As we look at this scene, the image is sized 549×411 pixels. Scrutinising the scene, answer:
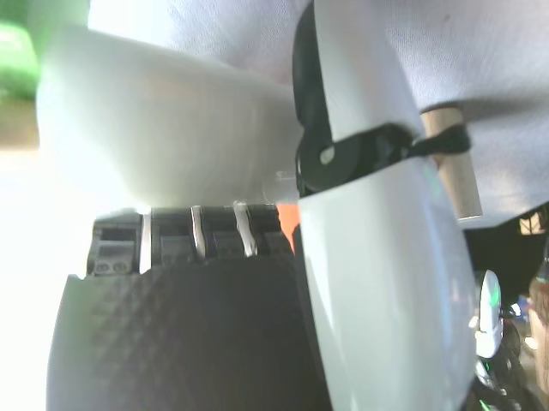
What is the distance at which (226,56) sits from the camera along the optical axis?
116 mm

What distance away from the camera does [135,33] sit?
103 millimetres
